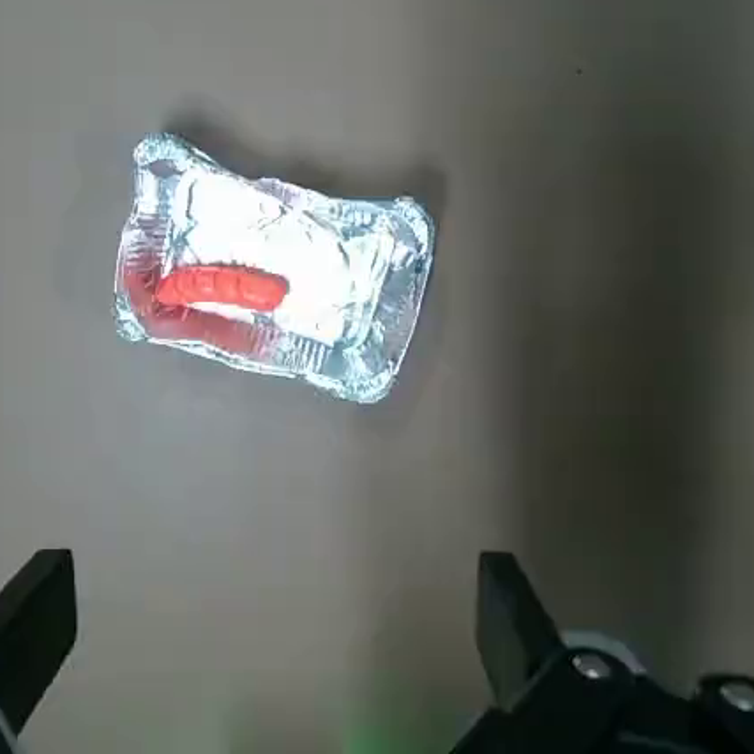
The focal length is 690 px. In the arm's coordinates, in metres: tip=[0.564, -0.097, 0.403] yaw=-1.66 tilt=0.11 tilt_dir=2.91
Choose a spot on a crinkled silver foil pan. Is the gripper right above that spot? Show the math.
Crinkled silver foil pan: at (350, 269)
Spot straight below the gripper: (322, 290)
Offset right in the image ~ 0.022 m
Offset up in the image ~ 0.017 m
Image right, in the arm's axes = (cos(yaw), sin(yaw)) = (cos(-1.66), sin(-1.66)) = (-0.089, -0.996)
Image up, in the arm's axes = (-sin(yaw), cos(yaw)) = (0.996, -0.089)
Move = offset right * image right + offset up * image up = 0.022 * (-0.089, -0.996) + 0.017 * (0.996, -0.089) = (0.015, -0.023) m
New position = tip + move = (0.564, -0.097) + (0.015, -0.023) = (0.579, -0.120) m
Distance to move = sqrt(0.015**2 + (-0.023)**2) = 0.027 m
Lined up (within 0.02 m)? 0.027 >= 0.02, so no
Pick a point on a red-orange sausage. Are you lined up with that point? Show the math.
Red-orange sausage: at (205, 288)
Spot straight below the gripper: (322, 290)
Offset right in the image ~ -0.091 m
Offset up in the image ~ 0.002 m
Image right, in the arm's axes = (cos(yaw), sin(yaw)) = (cos(-1.66), sin(-1.66)) = (-0.089, -0.996)
Image up, in the arm's axes = (-sin(yaw), cos(yaw)) = (0.996, -0.089)
Move = offset right * image right + offset up * image up = -0.091 * (-0.089, -0.996) + 0.002 * (0.996, -0.089) = (0.010, 0.090) m
New position = tip + move = (0.564, -0.097) + (0.010, 0.090) = (0.574, -0.007) m
Distance to move = sqrt(0.010**2 + 0.090**2) = 0.091 m
Lined up (within 0.02 m)? 0.091 >= 0.02, so no
